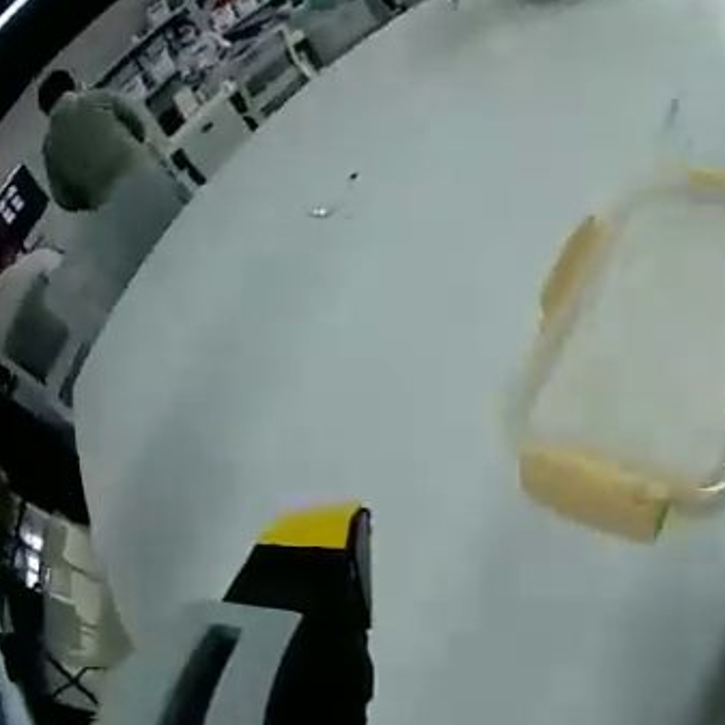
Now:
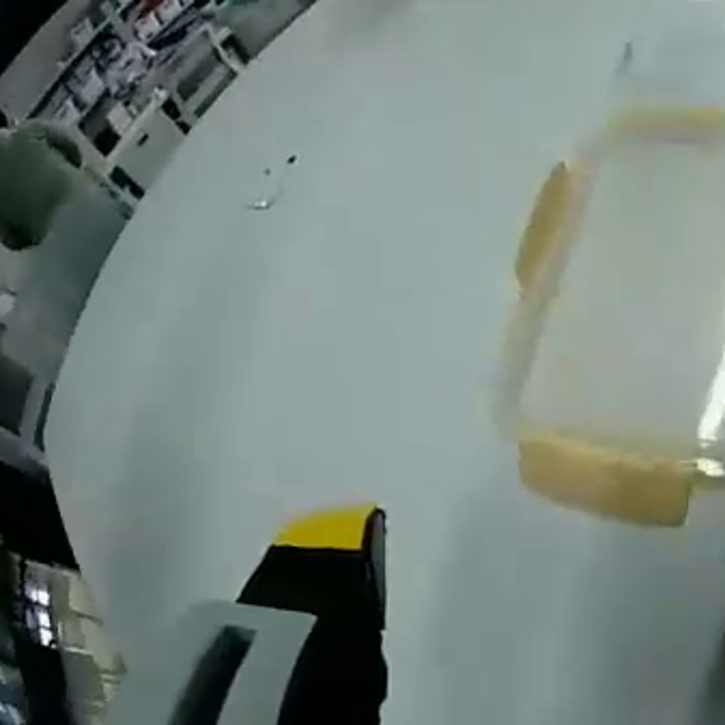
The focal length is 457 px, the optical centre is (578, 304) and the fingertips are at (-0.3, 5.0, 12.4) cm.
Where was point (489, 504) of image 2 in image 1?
[496, 510]
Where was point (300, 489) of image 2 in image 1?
[311, 485]
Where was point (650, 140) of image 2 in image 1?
[681, 200]
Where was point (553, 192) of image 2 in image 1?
[581, 242]
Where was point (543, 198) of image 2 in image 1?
[570, 246]
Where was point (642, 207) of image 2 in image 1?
[665, 260]
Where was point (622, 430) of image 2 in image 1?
[617, 452]
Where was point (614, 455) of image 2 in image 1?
[606, 474]
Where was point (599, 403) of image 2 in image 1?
[599, 429]
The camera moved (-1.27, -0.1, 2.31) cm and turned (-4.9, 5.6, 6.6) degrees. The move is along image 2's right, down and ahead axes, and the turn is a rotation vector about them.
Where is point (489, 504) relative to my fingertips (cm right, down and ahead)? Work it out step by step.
Same point in image 1: (496, 510)
Lens distortion: too large to triangulate
Depth ≈ 16.4 cm
Right of the camera ≈ -3.5 cm
Down from the camera ≈ 7.8 cm
From the fingertips = (right, down, depth) − fingertips = (-3.5, 7.8, 16.4) − (-0.3, 5.0, 12.4) = (-3.2, 2.8, 4.0) cm
Between the fingers? no
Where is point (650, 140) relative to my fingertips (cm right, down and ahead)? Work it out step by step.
Same point in image 1: (681, 200)
Lens distortion: small
Corrected for the turn = (681, 200) rotated by (4.9, -5.6, -6.6) degrees = (622, 151)
Disparity in x = 622 − 650 = -28 px
Pixels from centre = 622 − 578 = 44 px
Depth = (focal length × move right − pixels from centre × move ahead) / disparity = (457 × (-1.27) − 44 × 2.31) / (-28) = (-580.39 − 101.64) / (-28) = -682.03 / (-28) = 24.4 cm
Right of the camera ≈ 4.1 cm
Down from the camera ≈ -9.2 cm
From the fingertips = (right, down, depth) − fingertips = (4.1, -9.2, 24.4) − (-0.3, 5.0, 12.4) = (4.4, -14.2, 12.0) cm
Between the fingers? no
